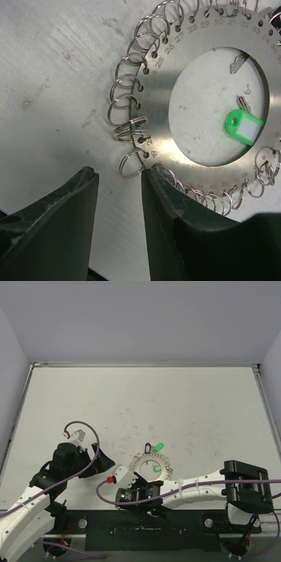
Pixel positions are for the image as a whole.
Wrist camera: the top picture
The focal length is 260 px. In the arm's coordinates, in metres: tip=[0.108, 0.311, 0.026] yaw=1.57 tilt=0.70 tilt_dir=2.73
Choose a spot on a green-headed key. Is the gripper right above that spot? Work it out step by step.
Green-headed key: pixel (244, 125)
Spot straight below the gripper: (108, 159)
Gap right in the picture ≈ 0.107 m
Gap up in the picture ≈ 0.018 m
Picture right, in the arm's axes = (cos(yaw), sin(yaw)) = (cos(1.57), sin(1.57)) = (0.001, 1.000)
Picture up, in the arm's axes = (-sin(yaw), cos(yaw)) = (-1.000, 0.001)
Move = gap right · picture right + gap up · picture up = 0.107 · (0.001, 1.000) + 0.018 · (-1.000, 0.001) = (-0.018, 0.107) m
Target = tip + move = (0.108, 0.311) + (-0.018, 0.107) = (0.090, 0.418) m
Length of the move = √((-0.018)² + 0.107²) = 0.109 m
Lined up (within 0.02 m)? 0.109 ≥ 0.02, so no
